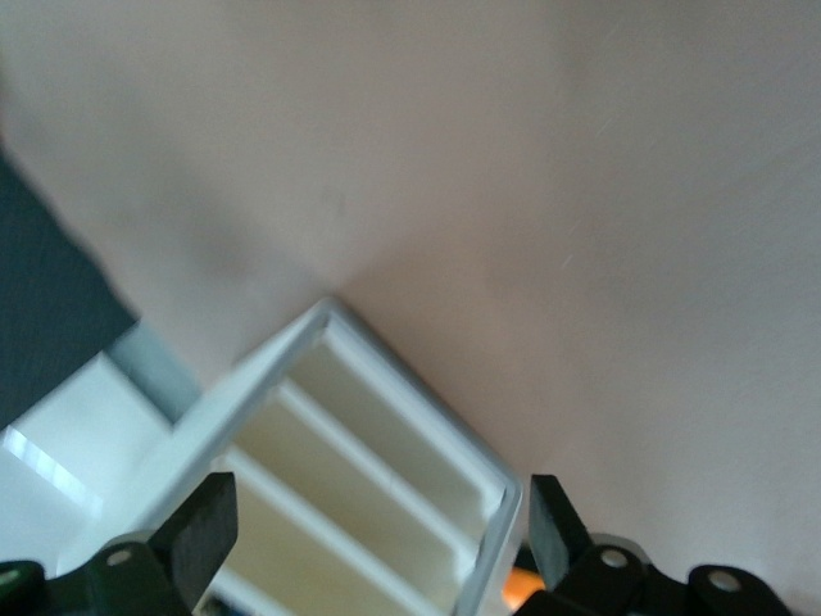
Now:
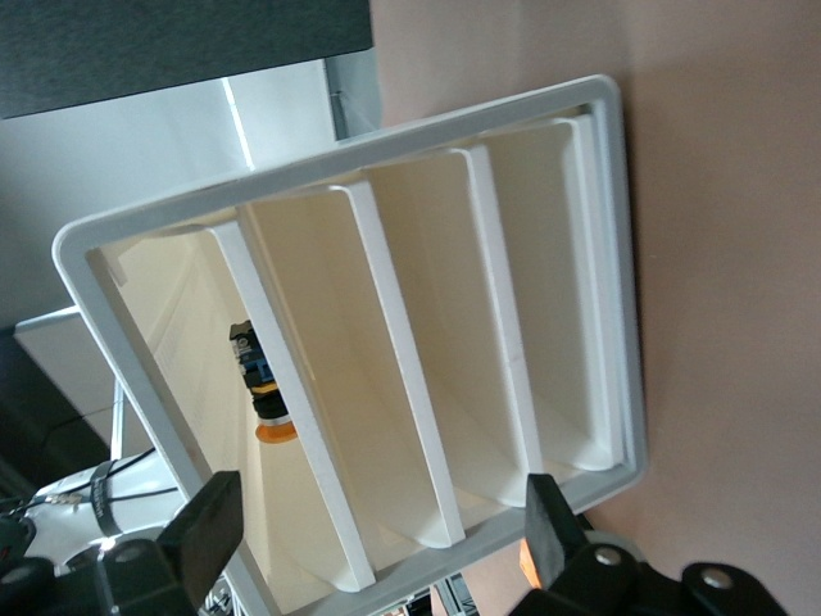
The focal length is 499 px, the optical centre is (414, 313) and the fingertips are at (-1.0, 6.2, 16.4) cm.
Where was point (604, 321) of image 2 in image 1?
[427, 418]
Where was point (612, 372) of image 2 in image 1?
[454, 442]
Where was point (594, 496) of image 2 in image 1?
[506, 525]
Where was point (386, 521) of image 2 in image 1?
out of view
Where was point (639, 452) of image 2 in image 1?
[509, 475]
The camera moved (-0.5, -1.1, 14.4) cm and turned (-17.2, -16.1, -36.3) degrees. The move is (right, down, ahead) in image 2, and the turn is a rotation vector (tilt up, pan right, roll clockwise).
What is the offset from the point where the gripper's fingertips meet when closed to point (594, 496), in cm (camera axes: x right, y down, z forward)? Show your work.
Same point in image 1: (506, 525)
Lens distortion: small
With the camera's turn undone = (506, 525) rotated by (17.2, 16.1, 36.3) degrees = (539, 433)
Disparity in y = 433 - 496 = -63 px
Pixels from centre = 433 - 313 = 120 px
Depth = (focal length × move down - pixels from centre × move ahead) / disparity = (499 × (-1.1) - 120 × 14.4) / (-63) = (-548.9 - 1728) / (-63) = -2276.9 / (-63) = 36.1 cm
Right of the camera ≈ 13.2 cm
Down from the camera ≈ 13.4 cm
From the fingertips = (right, down, depth) - fingertips = (13.2, 13.4, 36.1) - (-1.0, 6.2, 16.4) = (14.2, 7.2, 19.7) cm
Between the fingers? no
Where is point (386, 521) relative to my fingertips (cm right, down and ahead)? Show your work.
Same point in image 1: out of view, so can't triangulate
Depth ≈ 34.4 cm
Right of the camera = (x - centre x) × depth / focal length = (386 - 414) × 34.4 / 499 = -1.9 cm
Down from the camera = (y - centre y) × depth / focal length = (521 - 313) × 34.4 / 499 = 14.3 cm
From the fingertips = (right, down, depth) - fingertips = (-1.9, 14.3, 34.4) - (-1.0, 6.2, 16.4) = (-0.9, 8.1, 18.0) cm
Between the fingers? no
